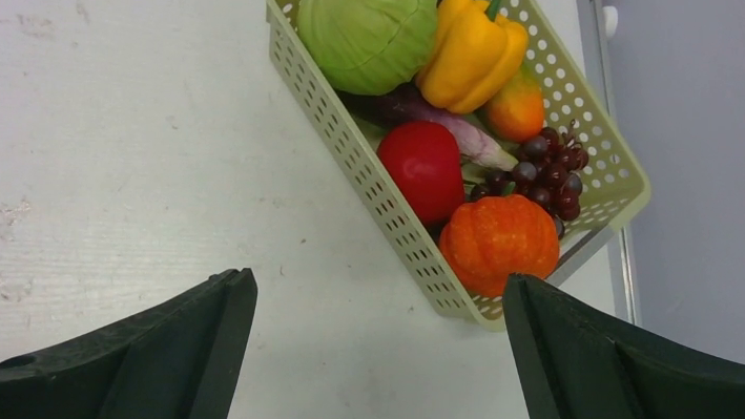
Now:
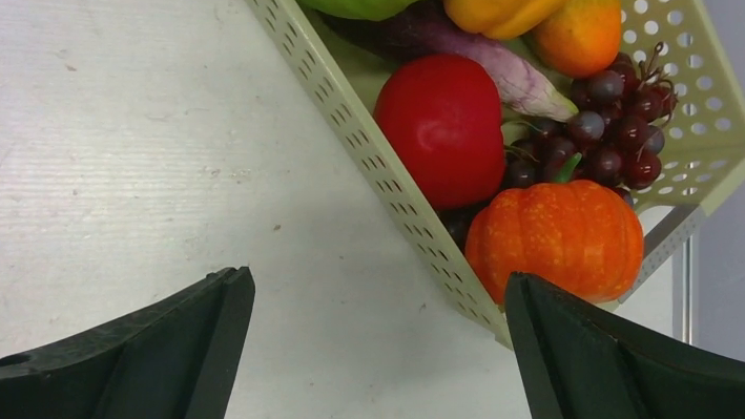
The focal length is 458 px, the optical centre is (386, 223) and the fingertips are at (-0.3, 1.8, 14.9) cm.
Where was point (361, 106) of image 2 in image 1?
[369, 147]
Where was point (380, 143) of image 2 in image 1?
[381, 170]
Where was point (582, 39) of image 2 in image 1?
[516, 114]
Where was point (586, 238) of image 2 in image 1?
[513, 225]
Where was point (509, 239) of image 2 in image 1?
[464, 229]
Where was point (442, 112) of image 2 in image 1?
[420, 154]
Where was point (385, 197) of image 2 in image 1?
[382, 220]
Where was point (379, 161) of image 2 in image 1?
[378, 188]
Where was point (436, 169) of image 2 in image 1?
[417, 191]
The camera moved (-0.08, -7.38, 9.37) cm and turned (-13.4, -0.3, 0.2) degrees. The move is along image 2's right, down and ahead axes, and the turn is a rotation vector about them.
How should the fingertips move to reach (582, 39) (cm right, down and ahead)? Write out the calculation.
Match in image 1: (516, 114)
Lens distortion: small
With the camera's turn undone = (516, 114) rotated by (13.4, 0.3, -0.2) degrees = (530, -9)
Disparity in x = 530 - 582 = -52 px
Pixels from centre = 530 - 386 = 144 px
Depth = (focal length * move right - pixels from centre * move ahead) / disparity = (458 * (-0.08) - 144 * 9.37) / (-52) = (-36.64 - 1349.28) / (-52) = -1385.92 / (-52) = 26.7 cm
Right of the camera ~ 11.6 cm
Down from the camera ~ -10.8 cm
From the fingertips = (right, down, depth) - fingertips = (11.6, -10.8, 26.7) - (-0.3, 1.8, 14.9) = (11.9, -12.6, 11.8) cm
Between the fingers? no
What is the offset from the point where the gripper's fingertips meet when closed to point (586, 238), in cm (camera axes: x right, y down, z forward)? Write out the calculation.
Match in image 1: (513, 225)
Lens distortion: small
With the camera's turn undone = (513, 225) rotated by (13.4, 0.3, -0.2) degrees = (519, 115)
Disparity in y = 115 - 238 = -123 px
Pixels from centre = 115 - 223 = -108 px
Depth = (focal length * move down - pixels from centre * move ahead) / disparity = (458 * (-7.38) - (-108) * 9.37) / (-123) = (-3380.04 - (-1011.96)) / (-123) = -2368.08 / (-123) = 19.3 cm
Right of the camera = (x - centre x) * depth / focal length = (586 - 386) * 19.3 / 458 = 8.4 cm
Down from the camera = (y - centre y) * depth / focal length = (238 - 223) * 19.3 / 458 = 0.6 cm
From the fingertips = (right, down, depth) - fingertips = (8.4, 0.6, 19.3) - (-0.3, 1.8, 14.9) = (8.7, -1.2, 4.4) cm
Between the fingers? no
